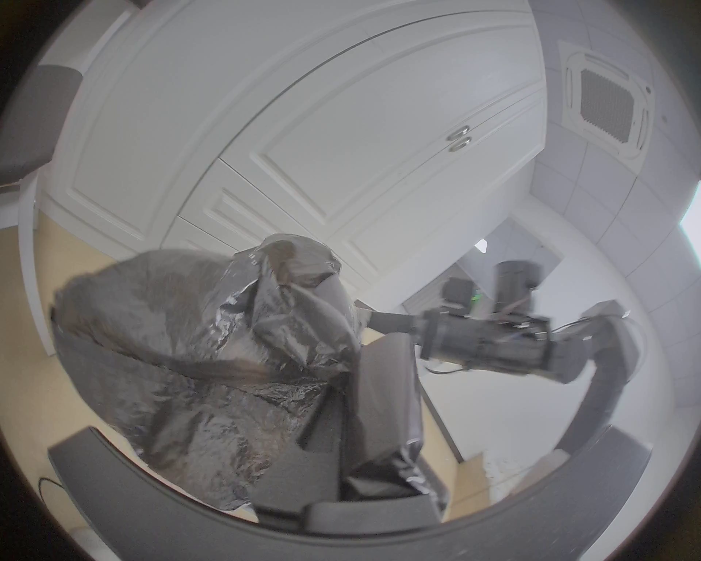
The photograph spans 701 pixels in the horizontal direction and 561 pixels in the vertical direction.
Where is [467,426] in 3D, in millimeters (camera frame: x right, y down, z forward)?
(1200, 1469, 1418)

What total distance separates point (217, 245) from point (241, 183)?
199 millimetres

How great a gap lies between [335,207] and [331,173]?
0.108 meters

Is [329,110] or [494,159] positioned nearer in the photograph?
[329,110]

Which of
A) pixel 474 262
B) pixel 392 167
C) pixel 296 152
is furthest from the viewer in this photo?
pixel 474 262

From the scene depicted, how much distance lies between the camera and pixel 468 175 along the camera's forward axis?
2.058 feet

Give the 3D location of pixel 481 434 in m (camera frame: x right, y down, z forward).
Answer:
(1.313, 1.527, 1.302)

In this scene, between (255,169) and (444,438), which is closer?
(255,169)

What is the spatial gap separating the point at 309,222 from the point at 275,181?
162 millimetres

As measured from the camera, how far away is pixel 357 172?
48.8cm

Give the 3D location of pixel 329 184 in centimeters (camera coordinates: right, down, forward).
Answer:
(-5.4, -26.7, 48.5)

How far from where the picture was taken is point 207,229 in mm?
425

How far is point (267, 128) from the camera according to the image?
32.4 centimetres

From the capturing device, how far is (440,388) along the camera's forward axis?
173.4 cm

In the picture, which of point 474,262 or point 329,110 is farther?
point 474,262

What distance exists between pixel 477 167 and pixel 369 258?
23.81 inches

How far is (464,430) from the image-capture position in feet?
4.630

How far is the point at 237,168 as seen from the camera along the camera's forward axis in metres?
0.358

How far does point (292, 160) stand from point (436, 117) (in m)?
0.441

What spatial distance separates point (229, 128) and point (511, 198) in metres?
2.671

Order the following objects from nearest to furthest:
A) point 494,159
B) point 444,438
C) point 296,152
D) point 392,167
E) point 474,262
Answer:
1. point 296,152
2. point 392,167
3. point 494,159
4. point 444,438
5. point 474,262

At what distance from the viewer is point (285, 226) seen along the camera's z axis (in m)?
0.526

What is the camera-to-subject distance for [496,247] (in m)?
3.366
